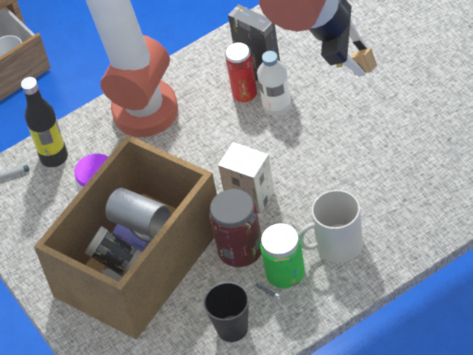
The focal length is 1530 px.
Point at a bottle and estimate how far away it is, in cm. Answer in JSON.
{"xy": [43, 126], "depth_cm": 306.4}
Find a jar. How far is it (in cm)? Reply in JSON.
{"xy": [282, 256], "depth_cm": 282.9}
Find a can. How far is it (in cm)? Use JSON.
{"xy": [241, 72], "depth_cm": 313.1}
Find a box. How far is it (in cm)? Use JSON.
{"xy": [247, 174], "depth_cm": 294.1}
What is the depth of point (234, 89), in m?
3.182
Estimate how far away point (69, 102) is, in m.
4.472
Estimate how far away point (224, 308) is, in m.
2.868
